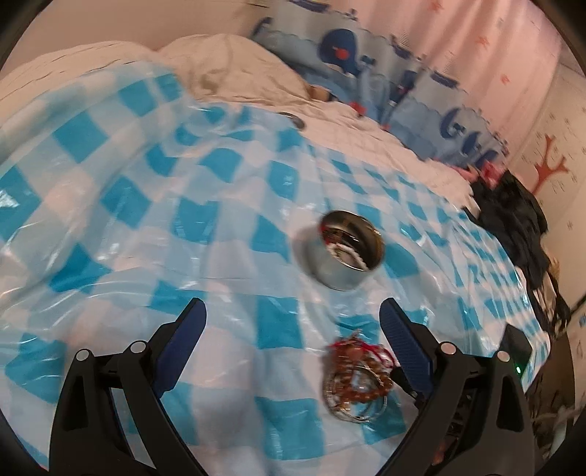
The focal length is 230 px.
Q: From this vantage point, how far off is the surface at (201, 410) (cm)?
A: 11.6
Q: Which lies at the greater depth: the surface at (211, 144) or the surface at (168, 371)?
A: surface at (211, 144)
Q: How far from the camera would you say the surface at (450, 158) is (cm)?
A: 102.3
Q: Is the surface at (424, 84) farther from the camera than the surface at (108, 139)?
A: Yes
